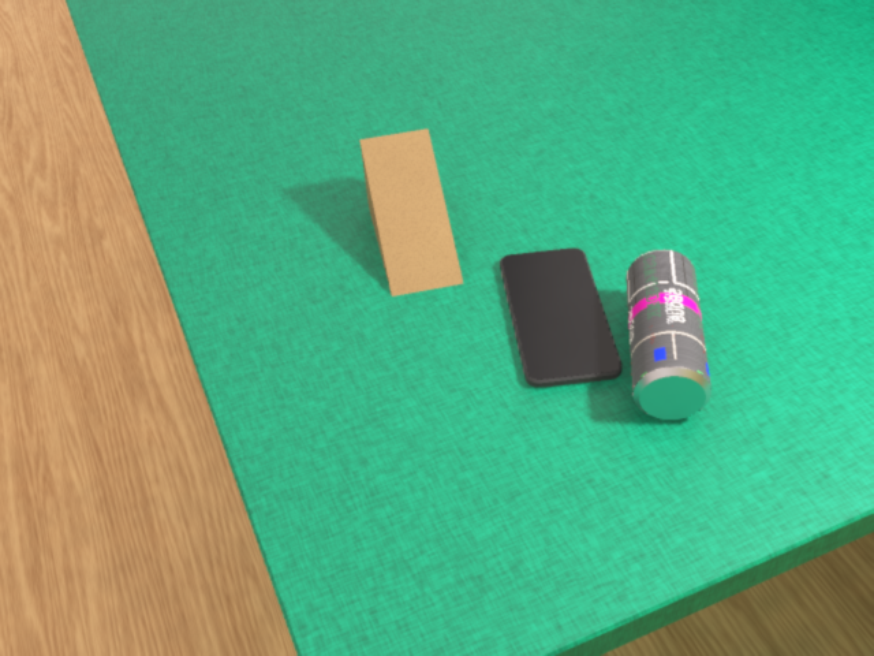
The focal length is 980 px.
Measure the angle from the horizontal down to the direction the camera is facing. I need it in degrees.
43

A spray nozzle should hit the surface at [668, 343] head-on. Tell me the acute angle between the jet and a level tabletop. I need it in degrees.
82

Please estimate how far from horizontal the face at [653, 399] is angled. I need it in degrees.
90

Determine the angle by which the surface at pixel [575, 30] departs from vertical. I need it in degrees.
90

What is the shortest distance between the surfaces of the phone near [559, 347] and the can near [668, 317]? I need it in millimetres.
11

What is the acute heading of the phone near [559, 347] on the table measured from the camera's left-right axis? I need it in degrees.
84

